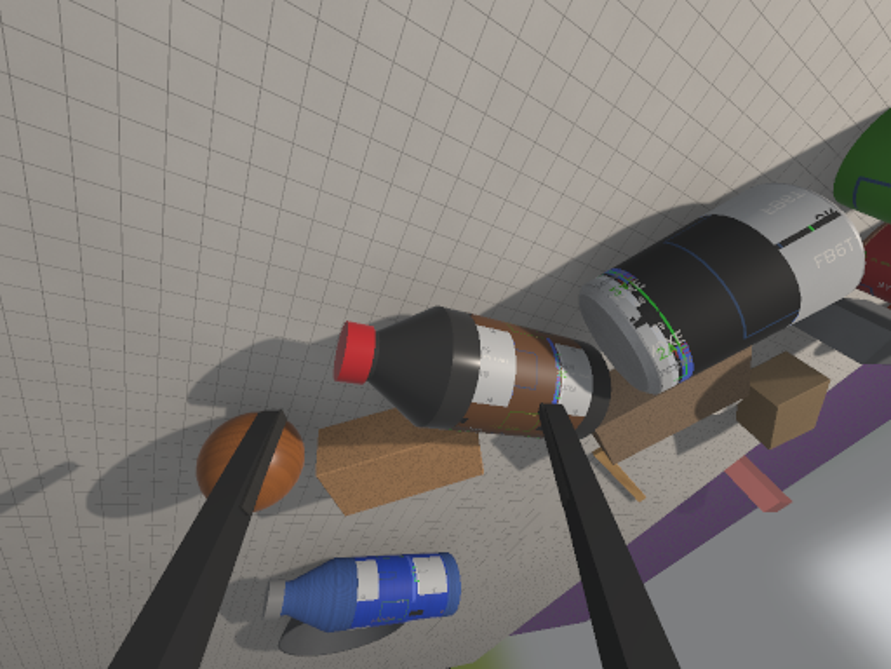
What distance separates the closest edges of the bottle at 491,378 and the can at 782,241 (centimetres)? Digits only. 0.7
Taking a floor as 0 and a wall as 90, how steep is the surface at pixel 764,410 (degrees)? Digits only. 90
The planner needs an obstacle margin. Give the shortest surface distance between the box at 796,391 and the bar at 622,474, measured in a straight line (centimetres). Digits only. 13.0
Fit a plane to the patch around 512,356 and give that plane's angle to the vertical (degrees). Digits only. 31
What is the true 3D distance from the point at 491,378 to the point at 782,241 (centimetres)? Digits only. 14.8
